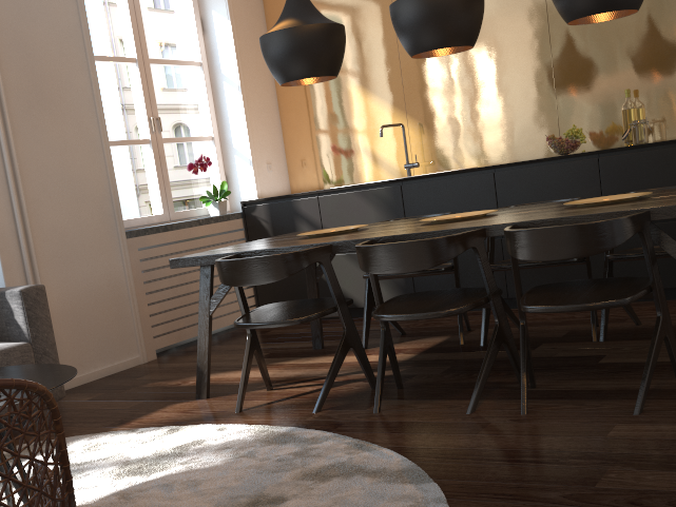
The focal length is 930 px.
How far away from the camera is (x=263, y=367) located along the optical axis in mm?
4312

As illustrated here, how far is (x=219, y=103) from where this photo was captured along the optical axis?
22.7ft

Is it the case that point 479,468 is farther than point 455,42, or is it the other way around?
point 455,42

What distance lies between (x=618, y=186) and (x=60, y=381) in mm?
3686

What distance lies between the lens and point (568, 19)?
3.81 m

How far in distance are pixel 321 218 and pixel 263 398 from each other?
235 centimetres

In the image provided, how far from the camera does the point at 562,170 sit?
550 centimetres

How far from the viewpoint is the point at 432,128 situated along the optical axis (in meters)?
6.63

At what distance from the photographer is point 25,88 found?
513cm

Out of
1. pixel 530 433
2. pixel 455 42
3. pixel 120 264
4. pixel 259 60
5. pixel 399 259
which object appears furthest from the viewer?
pixel 259 60

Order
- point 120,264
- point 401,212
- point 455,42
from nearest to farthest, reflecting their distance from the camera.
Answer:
point 455,42 → point 120,264 → point 401,212

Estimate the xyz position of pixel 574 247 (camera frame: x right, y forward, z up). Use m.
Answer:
(0.79, 3.14, 0.02)

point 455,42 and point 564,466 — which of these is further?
point 455,42

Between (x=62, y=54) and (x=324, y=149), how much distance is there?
227 centimetres

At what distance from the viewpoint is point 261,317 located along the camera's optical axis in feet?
13.2

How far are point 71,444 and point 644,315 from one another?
2995 mm

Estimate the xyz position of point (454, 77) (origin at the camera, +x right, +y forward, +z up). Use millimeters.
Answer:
(790, 6504, 1194)

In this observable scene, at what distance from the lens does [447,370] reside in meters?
4.27

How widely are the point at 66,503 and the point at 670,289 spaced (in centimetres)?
449

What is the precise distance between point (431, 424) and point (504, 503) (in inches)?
35.8

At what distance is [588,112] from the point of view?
6081 millimetres

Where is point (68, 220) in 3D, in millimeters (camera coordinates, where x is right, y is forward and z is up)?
(-1529, 5293, 183)

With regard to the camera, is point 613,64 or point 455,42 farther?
point 613,64
